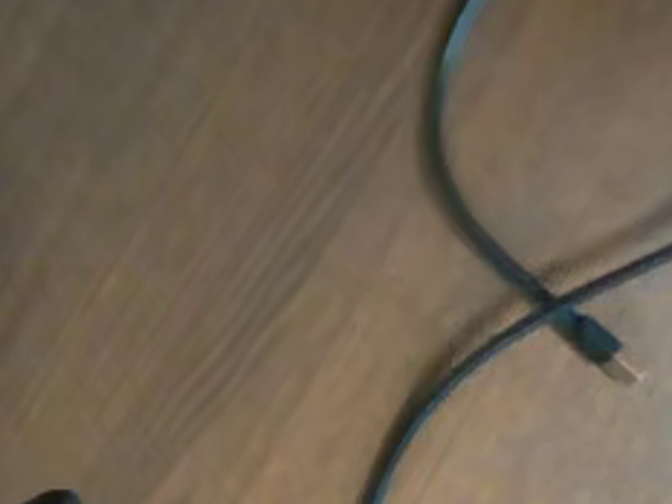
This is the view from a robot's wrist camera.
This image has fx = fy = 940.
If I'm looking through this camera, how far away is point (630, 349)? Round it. 14 inches
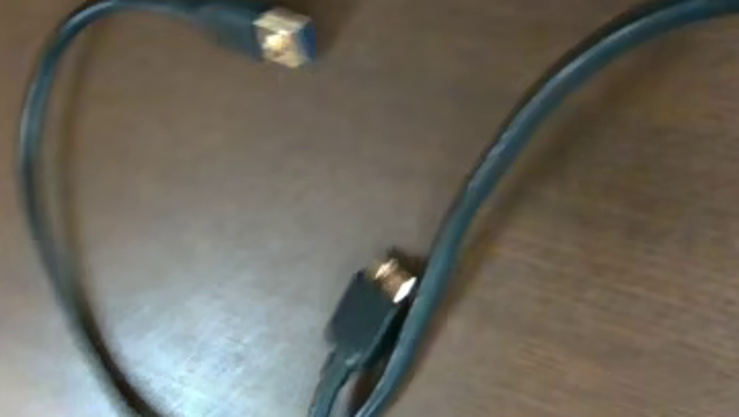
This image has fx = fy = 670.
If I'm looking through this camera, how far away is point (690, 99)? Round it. 5 inches
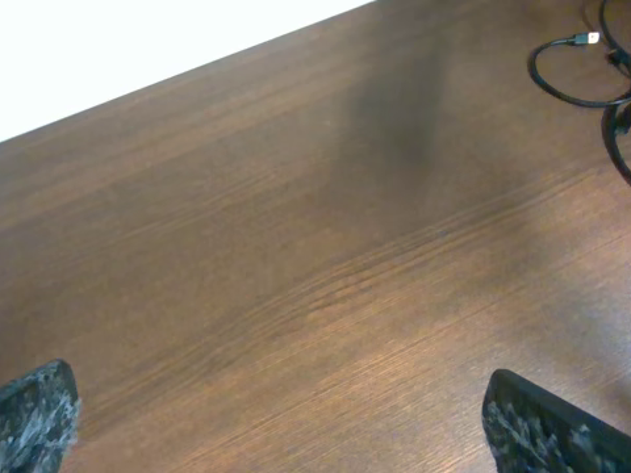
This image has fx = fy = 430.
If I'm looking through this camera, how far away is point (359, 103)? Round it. 23 inches
